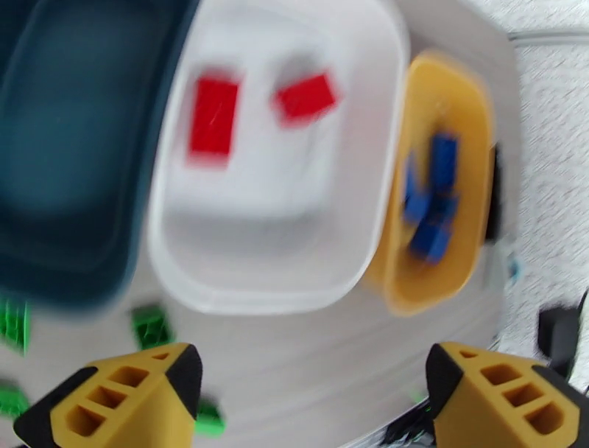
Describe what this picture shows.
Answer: A blurry view past two yellow and black gripper fingers shows a pale surface with a dark blue container, a white container holding red blocks, a yellow container holding blue blocks, and some loose green blocks.
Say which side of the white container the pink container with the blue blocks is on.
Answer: The container with the blue blocks is yellow rather than pink, and it is to the right of the white one.
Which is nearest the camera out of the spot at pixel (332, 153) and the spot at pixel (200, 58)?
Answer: spot at pixel (200, 58)
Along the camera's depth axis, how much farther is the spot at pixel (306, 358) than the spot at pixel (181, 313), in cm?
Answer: 7.5
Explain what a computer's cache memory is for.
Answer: Cache memory keeps frequently used data close to the processor so that it can be reached quickly.
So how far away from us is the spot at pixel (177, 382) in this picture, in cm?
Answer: 7.5
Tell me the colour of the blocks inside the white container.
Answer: The blocks inside the white container are red.
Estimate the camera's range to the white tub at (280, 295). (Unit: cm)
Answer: 20.4
